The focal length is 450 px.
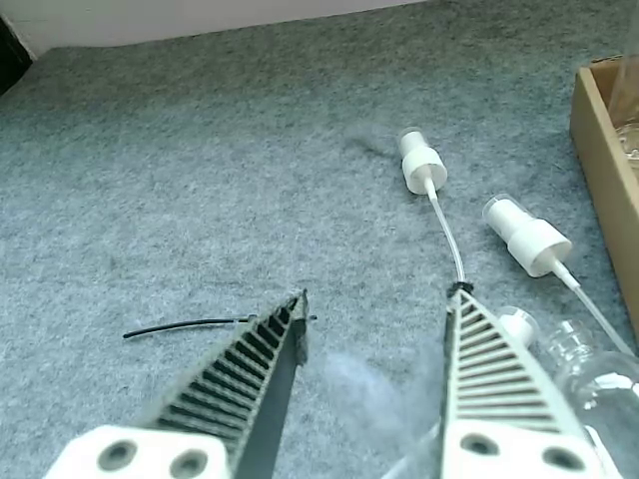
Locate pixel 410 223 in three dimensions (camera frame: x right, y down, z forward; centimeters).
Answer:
(5.1, -0.9, 25.1)

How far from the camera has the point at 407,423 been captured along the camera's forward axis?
7.43 inches

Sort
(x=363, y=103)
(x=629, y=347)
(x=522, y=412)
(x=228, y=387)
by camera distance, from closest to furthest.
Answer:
(x=522, y=412) < (x=228, y=387) < (x=629, y=347) < (x=363, y=103)

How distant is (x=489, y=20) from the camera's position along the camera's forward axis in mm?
351

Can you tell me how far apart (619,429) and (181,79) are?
403mm

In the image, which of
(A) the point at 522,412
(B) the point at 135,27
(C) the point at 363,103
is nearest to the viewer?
(A) the point at 522,412

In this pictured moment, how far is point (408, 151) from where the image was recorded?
0.862ft

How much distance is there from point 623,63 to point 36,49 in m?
0.571

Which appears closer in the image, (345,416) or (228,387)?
(228,387)

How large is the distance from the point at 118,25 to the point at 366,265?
407mm

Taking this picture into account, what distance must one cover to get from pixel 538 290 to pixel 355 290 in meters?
0.086

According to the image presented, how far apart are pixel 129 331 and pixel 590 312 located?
0.763 ft

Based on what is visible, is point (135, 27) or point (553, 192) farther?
point (135, 27)

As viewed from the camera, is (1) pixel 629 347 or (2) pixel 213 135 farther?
(2) pixel 213 135

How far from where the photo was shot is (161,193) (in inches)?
12.59

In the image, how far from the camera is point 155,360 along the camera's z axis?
0.237 m

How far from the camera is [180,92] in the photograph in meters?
0.398

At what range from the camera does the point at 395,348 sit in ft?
0.688

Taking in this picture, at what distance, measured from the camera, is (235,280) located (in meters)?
0.257

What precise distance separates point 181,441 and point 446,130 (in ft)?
0.852

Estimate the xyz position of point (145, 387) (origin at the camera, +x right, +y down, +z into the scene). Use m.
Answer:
(-0.088, 0.075, 0.229)

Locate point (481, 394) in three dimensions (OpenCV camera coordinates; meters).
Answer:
(0.029, 0.028, 0.081)

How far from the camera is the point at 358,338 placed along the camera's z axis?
0.217m
